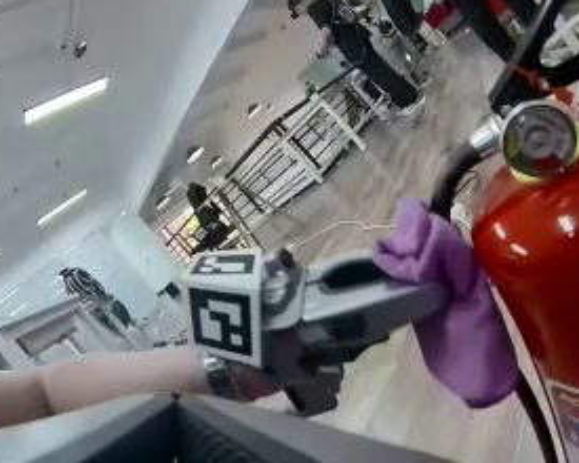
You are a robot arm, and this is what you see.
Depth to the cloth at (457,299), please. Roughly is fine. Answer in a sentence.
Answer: Measured from the camera, the cloth at (457,299) is 0.2 meters away.
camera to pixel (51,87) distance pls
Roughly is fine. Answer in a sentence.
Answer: Along the camera's viewing axis, pixel (51,87) is 3.4 meters out.
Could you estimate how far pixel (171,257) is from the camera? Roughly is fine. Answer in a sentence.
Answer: From the lens, pixel (171,257) is about 5.3 meters away.
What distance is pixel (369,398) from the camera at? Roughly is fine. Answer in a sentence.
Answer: From the lens, pixel (369,398) is about 0.7 meters away.
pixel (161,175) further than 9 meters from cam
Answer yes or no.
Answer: No.
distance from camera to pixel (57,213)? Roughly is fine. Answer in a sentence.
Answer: Looking through the camera, pixel (57,213) is about 5.0 meters away.
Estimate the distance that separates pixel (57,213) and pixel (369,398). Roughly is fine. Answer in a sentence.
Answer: The segment joining pixel (57,213) and pixel (369,398) has a length of 6.3 meters.
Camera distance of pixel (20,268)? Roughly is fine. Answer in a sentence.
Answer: The camera's distance to pixel (20,268) comes out to 4.5 meters.
